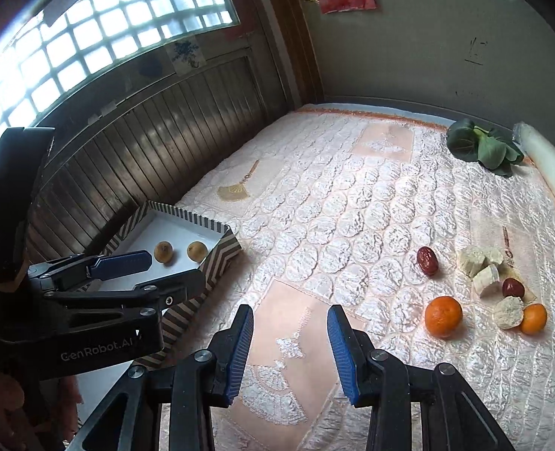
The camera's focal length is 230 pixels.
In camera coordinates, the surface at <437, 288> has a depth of 16.3 centimetres.
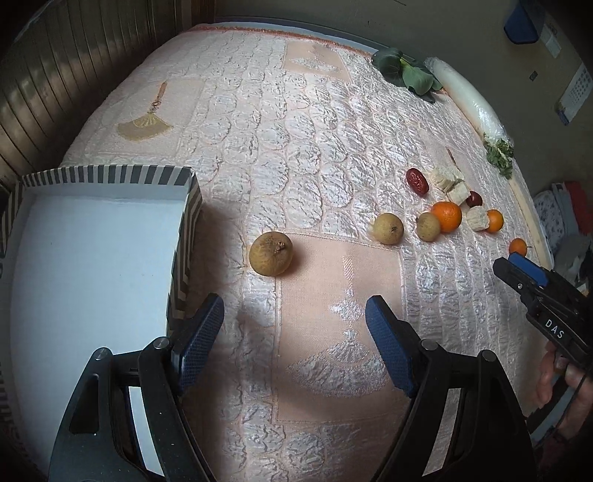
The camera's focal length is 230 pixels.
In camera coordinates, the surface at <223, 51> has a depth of 25.0 centimetres.
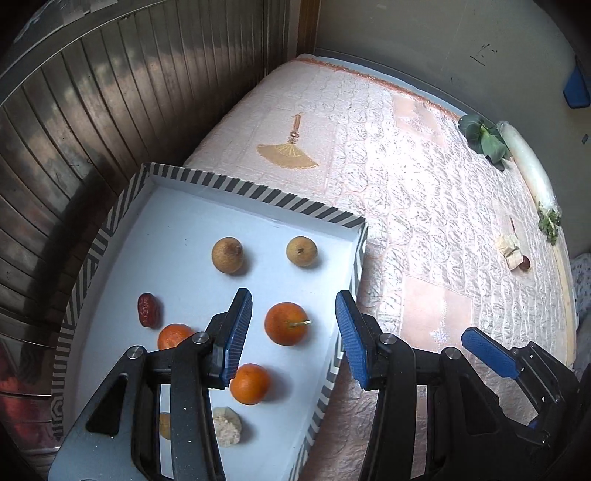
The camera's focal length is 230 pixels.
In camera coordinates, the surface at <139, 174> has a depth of 18.3 centimetres.
